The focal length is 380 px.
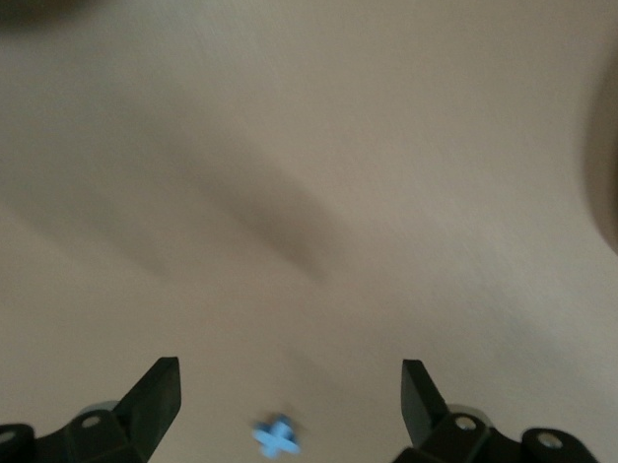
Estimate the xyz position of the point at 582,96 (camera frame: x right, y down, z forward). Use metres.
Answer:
(0.149, -0.074, 0.205)

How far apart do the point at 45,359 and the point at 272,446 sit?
6.31 inches

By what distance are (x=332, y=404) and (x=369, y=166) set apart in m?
0.158

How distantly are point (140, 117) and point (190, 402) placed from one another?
184 millimetres

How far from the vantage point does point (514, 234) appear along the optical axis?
224mm

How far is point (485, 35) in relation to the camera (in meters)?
0.200

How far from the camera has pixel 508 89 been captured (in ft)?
0.674

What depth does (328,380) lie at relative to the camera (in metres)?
0.249

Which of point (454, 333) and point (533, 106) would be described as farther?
point (454, 333)

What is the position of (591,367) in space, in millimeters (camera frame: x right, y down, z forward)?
(184, 89, 242)

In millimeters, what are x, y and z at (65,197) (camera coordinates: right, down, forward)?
(-142, -20, 224)

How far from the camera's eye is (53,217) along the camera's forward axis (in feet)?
0.745

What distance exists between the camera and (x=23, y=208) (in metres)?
0.226

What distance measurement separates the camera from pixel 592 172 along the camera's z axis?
0.214m

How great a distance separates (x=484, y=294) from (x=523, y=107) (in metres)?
0.110

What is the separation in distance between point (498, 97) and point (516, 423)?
0.698ft

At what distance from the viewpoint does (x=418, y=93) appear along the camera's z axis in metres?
0.207

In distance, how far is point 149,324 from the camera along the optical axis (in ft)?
0.795

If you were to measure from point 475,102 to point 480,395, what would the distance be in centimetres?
18.6

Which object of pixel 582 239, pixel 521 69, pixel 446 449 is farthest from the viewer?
pixel 582 239

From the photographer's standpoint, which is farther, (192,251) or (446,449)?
(192,251)

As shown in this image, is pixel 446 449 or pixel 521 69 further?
pixel 521 69

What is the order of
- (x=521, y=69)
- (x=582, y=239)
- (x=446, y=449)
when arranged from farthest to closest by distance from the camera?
(x=582, y=239) > (x=521, y=69) > (x=446, y=449)
